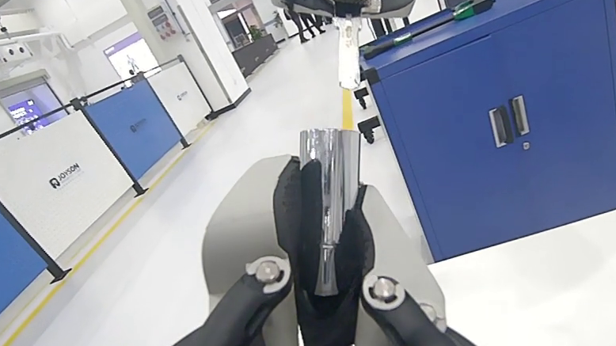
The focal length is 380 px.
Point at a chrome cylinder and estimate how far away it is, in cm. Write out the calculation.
Location: (333, 148)
Edge pixels: (329, 129), (329, 295)
Size in pixels = 295 - 129 = 166 px
True size ~ 4.7 cm
Depth = focal length * true size / size in pixels = 380 * 4.7 / 166 = 10.8 cm
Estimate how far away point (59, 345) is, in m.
2.098
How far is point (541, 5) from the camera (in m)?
0.888
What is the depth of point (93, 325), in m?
2.140
